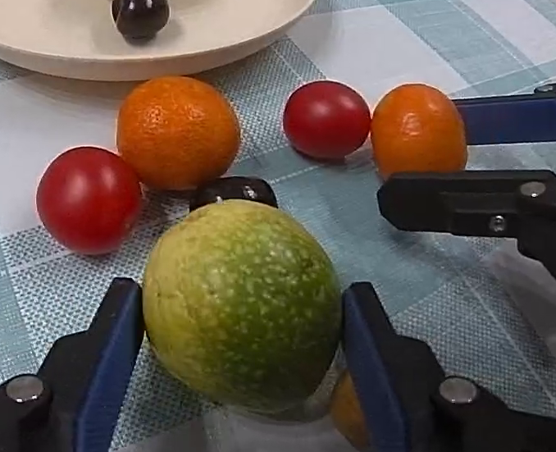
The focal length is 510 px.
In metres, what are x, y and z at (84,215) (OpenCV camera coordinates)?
(-0.055, -0.002, 0.138)

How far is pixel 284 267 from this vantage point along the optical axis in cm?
11.0

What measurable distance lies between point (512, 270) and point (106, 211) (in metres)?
0.151

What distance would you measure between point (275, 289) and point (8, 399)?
0.058 m

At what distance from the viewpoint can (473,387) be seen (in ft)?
0.259

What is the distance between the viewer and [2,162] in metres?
0.168

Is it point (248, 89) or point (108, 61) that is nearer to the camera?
point (108, 61)

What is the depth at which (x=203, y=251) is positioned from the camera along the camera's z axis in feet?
0.359

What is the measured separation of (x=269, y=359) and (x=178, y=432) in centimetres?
4.6

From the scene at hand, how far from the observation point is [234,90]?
21.3 cm

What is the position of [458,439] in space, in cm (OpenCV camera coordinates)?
(2.8, 3.4, 7.1)

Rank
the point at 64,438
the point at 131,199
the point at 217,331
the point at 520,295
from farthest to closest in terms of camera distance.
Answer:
the point at 520,295 → the point at 131,199 → the point at 217,331 → the point at 64,438

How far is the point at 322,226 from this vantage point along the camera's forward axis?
0.594ft

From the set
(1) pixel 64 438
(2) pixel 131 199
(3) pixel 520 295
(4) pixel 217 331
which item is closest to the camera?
(1) pixel 64 438

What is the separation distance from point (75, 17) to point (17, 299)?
14.7 centimetres

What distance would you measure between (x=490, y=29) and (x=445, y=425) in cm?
29.9

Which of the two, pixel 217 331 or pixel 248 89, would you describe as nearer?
pixel 217 331

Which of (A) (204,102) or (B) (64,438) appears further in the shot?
(A) (204,102)

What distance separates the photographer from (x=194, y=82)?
162 millimetres

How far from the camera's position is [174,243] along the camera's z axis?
0.373 feet

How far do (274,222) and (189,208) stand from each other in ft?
0.217

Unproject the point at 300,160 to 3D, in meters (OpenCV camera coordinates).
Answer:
(0.009, -0.026, 0.196)

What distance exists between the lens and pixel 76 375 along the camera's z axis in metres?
0.082
